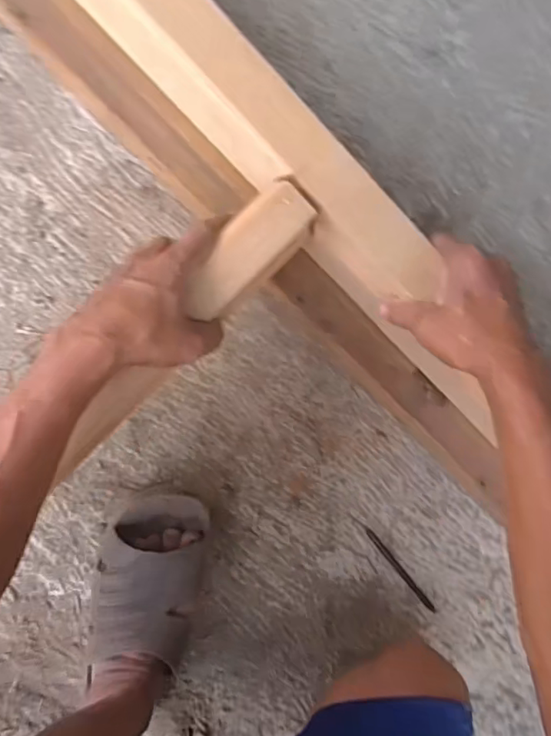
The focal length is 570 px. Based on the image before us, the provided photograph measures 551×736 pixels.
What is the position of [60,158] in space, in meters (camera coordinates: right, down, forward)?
(-0.213, -0.207, 0.574)

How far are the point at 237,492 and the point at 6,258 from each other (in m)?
0.343

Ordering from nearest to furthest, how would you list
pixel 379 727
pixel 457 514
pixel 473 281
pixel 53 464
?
pixel 53 464, pixel 473 281, pixel 379 727, pixel 457 514

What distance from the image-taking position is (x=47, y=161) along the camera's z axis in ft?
1.881

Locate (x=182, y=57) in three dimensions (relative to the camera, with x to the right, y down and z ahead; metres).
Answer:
(-0.069, -0.232, 0.435)

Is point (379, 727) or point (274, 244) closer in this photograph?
point (274, 244)

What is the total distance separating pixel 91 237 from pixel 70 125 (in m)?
0.109

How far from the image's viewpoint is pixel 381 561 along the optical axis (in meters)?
0.670

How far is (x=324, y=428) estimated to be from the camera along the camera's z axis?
0.649m

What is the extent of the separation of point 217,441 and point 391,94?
42.6 cm

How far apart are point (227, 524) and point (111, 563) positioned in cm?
12.9

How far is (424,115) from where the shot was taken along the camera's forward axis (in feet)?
2.122

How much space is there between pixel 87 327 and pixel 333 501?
37.6 centimetres

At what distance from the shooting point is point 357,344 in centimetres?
60.0

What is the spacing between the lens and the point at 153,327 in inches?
15.97

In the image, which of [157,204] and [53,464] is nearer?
[53,464]

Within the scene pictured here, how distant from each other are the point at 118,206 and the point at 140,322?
23.7cm

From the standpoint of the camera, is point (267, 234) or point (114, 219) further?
point (114, 219)

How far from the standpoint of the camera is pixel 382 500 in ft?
2.175

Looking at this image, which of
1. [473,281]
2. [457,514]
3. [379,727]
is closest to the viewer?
[473,281]

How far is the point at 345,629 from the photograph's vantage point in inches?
26.45

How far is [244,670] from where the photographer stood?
0.671 metres

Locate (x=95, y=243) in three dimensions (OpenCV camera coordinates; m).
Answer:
(-0.181, -0.125, 0.583)
